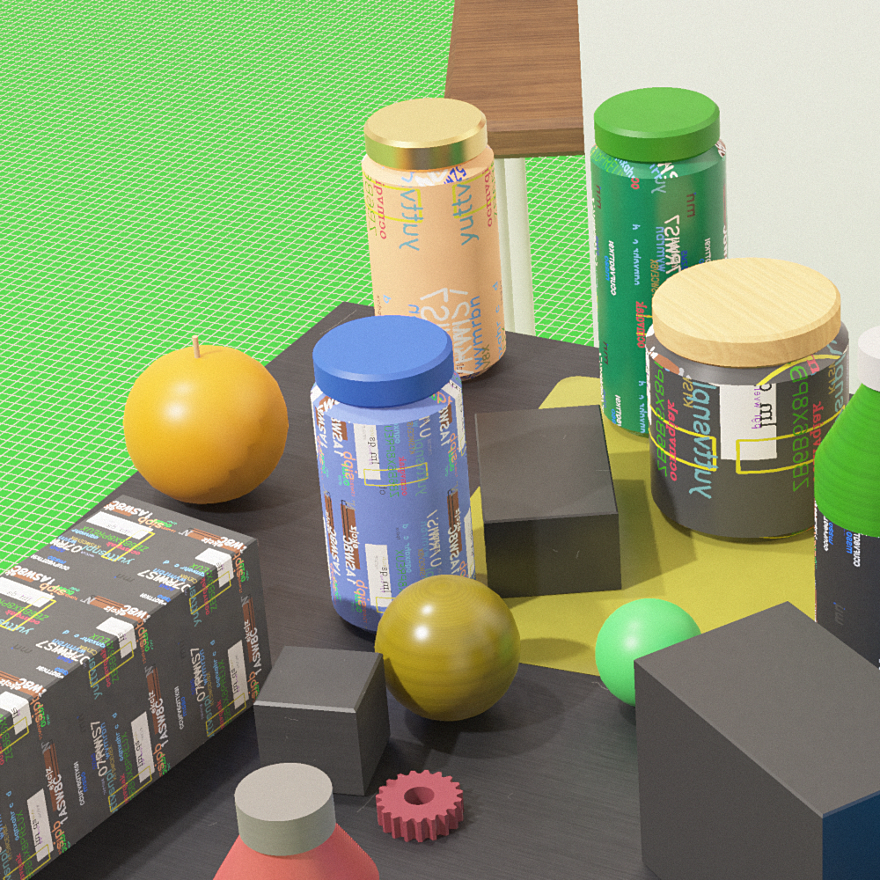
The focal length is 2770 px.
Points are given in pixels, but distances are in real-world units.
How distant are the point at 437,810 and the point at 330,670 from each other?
71mm

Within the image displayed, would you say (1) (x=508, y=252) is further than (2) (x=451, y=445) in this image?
Yes

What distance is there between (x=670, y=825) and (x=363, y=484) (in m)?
0.21

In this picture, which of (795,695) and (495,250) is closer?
(795,695)

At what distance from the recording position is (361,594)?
1128mm

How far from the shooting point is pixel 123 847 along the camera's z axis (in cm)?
102.8

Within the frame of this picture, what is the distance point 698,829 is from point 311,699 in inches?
6.46

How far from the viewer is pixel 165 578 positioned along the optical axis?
3.464 feet

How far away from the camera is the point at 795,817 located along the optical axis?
0.89 metres

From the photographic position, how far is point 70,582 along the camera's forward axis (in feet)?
3.47

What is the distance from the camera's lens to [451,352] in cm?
109.9

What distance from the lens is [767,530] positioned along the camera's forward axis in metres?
1.18

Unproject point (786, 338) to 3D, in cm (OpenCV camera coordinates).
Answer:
(14.2, -4.2, 113.7)

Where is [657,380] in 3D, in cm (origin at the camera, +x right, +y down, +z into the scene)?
(9.2, -2.5, 117.0)

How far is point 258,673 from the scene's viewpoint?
1.10 meters

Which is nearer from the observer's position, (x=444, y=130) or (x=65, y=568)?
(x=65, y=568)

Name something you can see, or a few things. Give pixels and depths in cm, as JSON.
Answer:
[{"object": "cube", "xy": [325, 714], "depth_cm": 102.9}]

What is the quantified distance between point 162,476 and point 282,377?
5.73 inches
